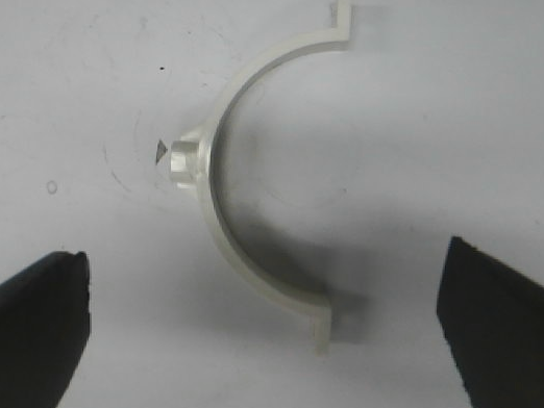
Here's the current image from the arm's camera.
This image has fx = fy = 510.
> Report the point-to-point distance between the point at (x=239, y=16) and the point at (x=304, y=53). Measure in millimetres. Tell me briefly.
Estimated: 35mm.
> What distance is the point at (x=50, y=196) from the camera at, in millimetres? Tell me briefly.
The depth is 231mm.
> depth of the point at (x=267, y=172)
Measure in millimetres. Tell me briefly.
Depth: 232mm.
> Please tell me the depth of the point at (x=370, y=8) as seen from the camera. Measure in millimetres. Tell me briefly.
The camera is 228mm from the point at (x=370, y=8).
